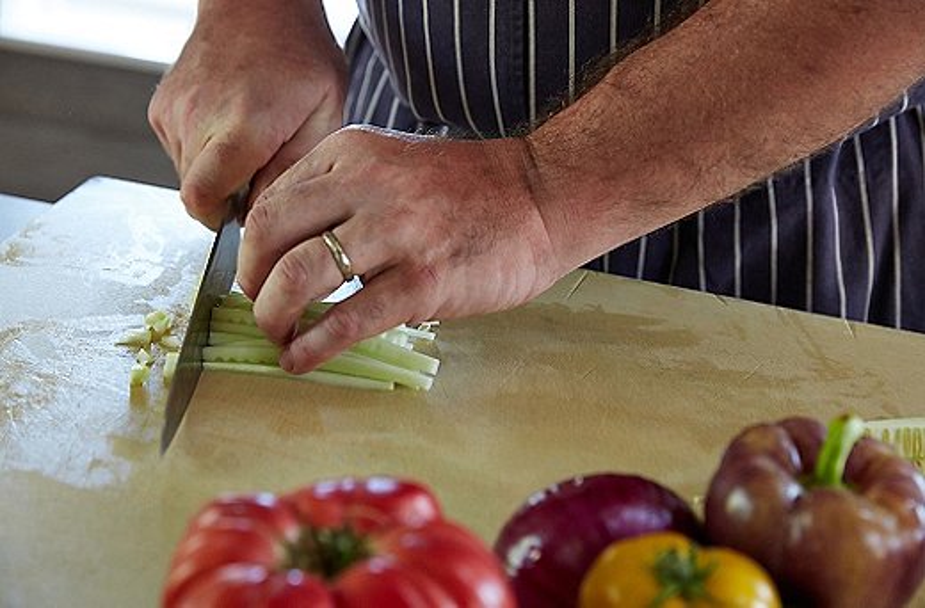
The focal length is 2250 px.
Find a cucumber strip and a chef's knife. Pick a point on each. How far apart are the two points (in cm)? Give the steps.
Cucumber strip: at (333, 365), depth ~ 91.2 cm
Chef's knife: at (200, 324), depth ~ 91.5 cm
Offset across the image ~ 5.7 cm
Depth offset = 91.5 - 91.2 = 0.3 cm
Total distance = sqrt(offset across the image**2 + depth offset**2) = sqrt(5.7**2 + 0.3**2) = 5.7 cm
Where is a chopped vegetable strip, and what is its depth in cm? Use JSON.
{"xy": [338, 370], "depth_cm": 91.2}
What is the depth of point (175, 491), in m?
0.829
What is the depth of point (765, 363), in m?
0.954
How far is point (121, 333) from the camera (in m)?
0.948
